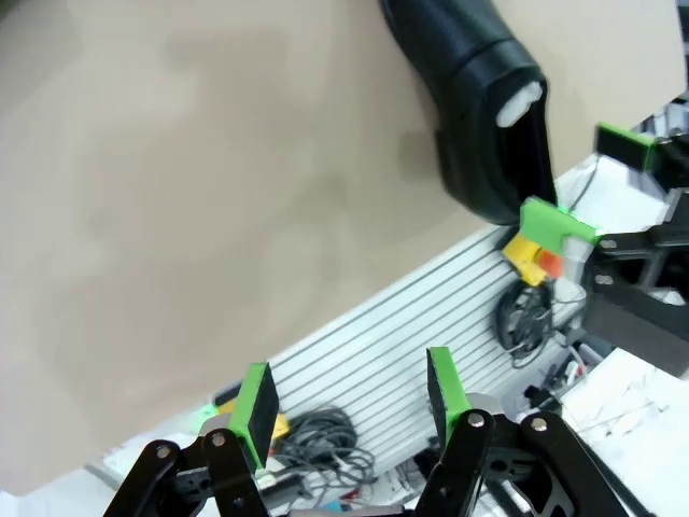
Q1. What distance separates pixel (514,51) from the camera in inches?
A1. 8.4 in

Q2. Tell me the distance from the camera to pixel (448,253). I need it in inches.
A2. 21.9 in

Q3. Given pixel (360,353) and pixel (39,226), return the one farther from the camera.
A3. Pixel (360,353)

